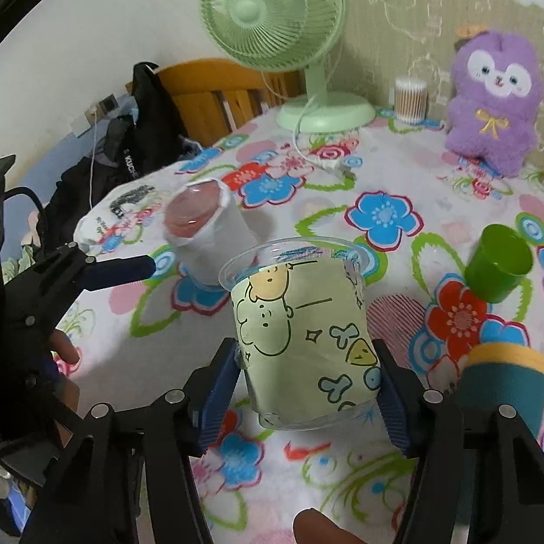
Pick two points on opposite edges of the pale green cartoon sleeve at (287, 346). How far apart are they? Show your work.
Physical span ≈ 5.0 cm
Edge pixels: (241, 356), (367, 330)
Span in the image = sqrt((367 - 241)^2 + (356 - 330)^2) = 129 px
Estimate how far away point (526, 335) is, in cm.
16.3
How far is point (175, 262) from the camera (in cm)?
25.8
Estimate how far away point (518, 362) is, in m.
0.107
